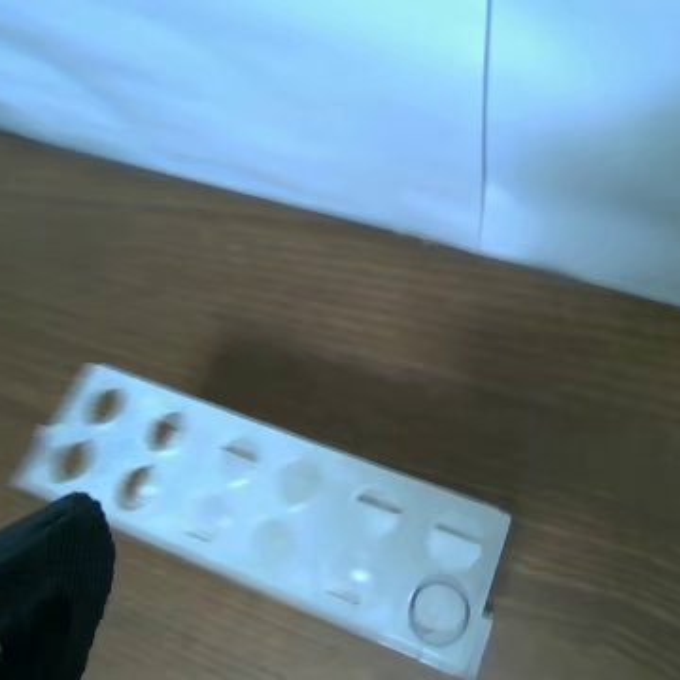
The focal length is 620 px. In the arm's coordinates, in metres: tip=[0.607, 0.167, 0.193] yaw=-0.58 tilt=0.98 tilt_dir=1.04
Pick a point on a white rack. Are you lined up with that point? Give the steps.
White rack: at (276, 520)
Going straight down, the gripper lands at: (435, 605)
Offset right in the image ≈ -0.056 m
Offset up in the image ≈ 0.027 m
Image right, in the arm's axes = (cos(yaw), sin(yaw)) = (cos(-0.58), sin(-0.58)) = (0.836, -0.548)
Image up, in the arm's axes = (-sin(yaw), cos(yaw)) = (0.548, 0.836)
Move = offset right × image right + offset up × image up = -0.056 × (0.836, -0.548) + 0.027 × (0.548, 0.836) = (-0.032, 0.053) m
Goal = tip + move = (0.607, 0.167) + (-0.032, 0.053) = (0.575, 0.220) m
Distance to move = √((-0.032)² + 0.053²) = 0.062 m
Lined up (within 0.02 m)? 0.062 ≥ 0.02, so no
